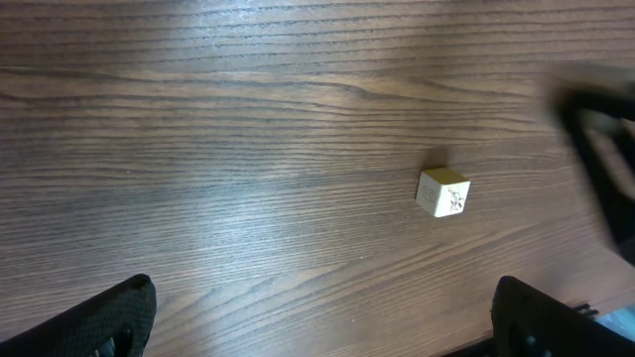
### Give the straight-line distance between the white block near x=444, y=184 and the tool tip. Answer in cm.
It measures 19.1 cm.

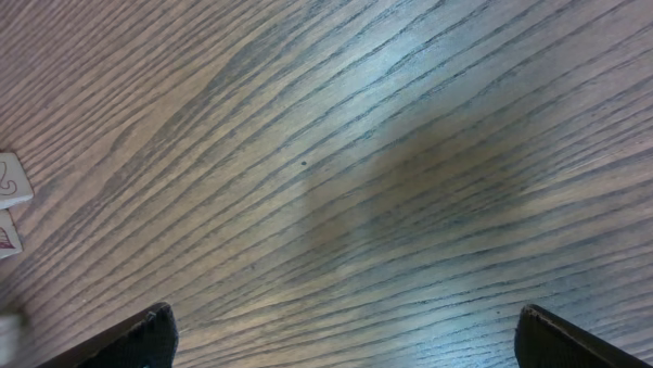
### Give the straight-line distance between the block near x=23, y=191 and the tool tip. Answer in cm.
It measures 23.2 cm.

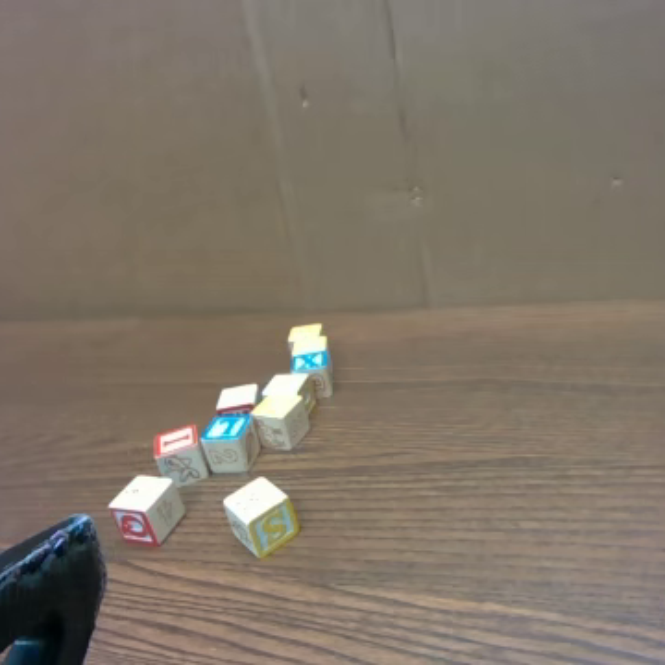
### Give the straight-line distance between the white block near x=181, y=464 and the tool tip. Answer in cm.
It measures 36.3 cm.

